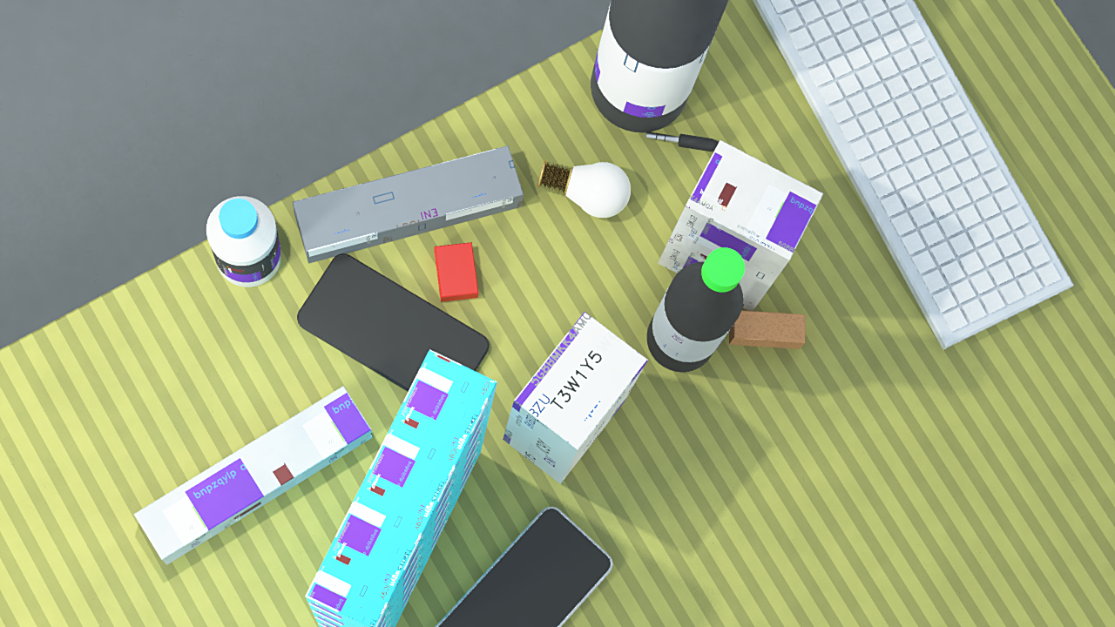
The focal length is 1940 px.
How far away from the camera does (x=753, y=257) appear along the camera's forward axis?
1548mm

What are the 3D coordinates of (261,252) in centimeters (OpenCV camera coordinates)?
(-24.0, -4.9, 157.2)

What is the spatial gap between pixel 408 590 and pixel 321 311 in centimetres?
26.6

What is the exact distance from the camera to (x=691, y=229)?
5.119 ft

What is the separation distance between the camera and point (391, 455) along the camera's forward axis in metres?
1.333

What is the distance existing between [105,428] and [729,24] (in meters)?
0.651

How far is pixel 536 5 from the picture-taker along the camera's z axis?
248.2 cm

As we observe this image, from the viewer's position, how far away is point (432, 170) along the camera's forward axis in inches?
64.81

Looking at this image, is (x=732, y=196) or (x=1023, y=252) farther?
(x=1023, y=252)

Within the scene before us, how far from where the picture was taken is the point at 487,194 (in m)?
1.645

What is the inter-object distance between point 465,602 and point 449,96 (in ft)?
3.268

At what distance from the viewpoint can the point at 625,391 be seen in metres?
1.507

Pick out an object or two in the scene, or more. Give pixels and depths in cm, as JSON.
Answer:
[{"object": "box", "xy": [768, 330], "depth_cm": 164.9}, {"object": "bulb", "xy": [590, 186], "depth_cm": 164.8}]

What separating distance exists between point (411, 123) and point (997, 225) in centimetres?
94.2

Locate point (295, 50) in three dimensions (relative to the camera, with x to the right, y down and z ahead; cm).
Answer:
(-32.9, -33.2, 244.2)

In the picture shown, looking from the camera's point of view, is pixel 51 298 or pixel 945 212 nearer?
pixel 945 212

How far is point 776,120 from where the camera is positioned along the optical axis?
5.650 feet

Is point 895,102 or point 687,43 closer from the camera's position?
point 687,43
